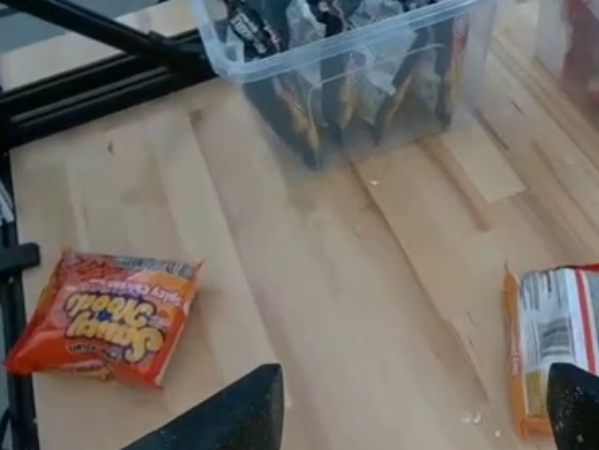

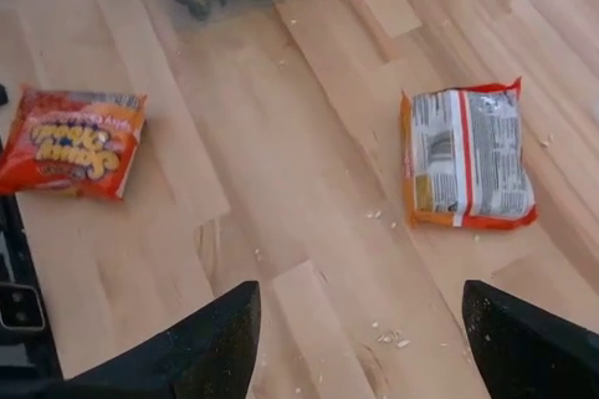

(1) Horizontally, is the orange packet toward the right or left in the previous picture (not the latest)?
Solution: left
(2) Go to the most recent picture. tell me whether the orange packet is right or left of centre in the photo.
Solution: right
